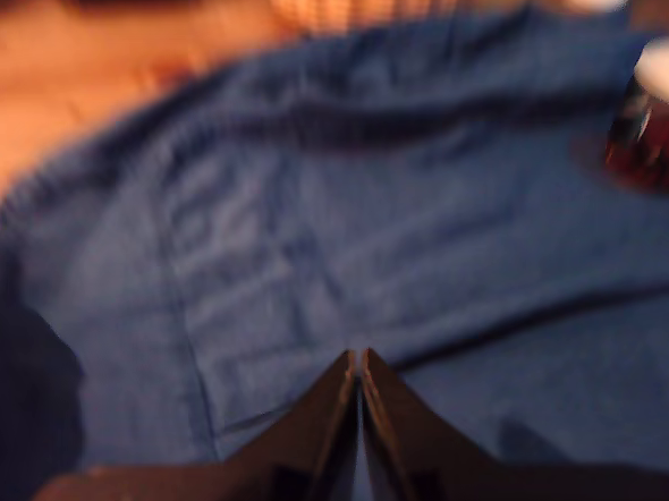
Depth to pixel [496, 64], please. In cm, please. Depth: 43.2 cm.
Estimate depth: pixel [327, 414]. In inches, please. About 3.7 in from the camera.
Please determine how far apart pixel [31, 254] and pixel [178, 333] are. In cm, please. 10.3 cm
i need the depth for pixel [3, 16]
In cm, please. Around 48.7 cm.
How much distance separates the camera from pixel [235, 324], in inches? Estimated at 10.7 in.
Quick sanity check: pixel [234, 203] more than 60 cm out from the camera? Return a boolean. False
